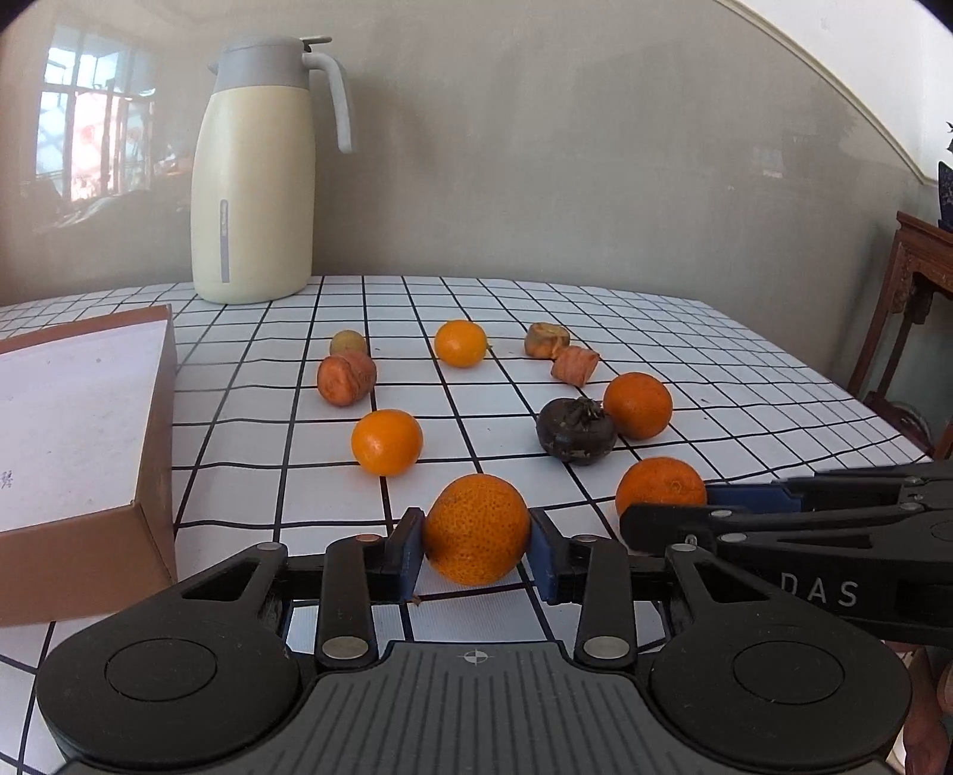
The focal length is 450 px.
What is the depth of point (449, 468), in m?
0.215
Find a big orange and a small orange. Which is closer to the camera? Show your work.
Big orange: pixel (637, 399), depth: about 24.2 cm
Small orange: pixel (385, 437), depth: about 19.1 cm
Compare the depths: 19.1 < 24.2
Closer: small orange
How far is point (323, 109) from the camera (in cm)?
41.2
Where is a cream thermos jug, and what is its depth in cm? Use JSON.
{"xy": [253, 173], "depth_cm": 32.4}
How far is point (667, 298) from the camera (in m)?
0.618
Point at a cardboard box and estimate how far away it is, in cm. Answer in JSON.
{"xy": [100, 421], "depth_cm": 19.4}
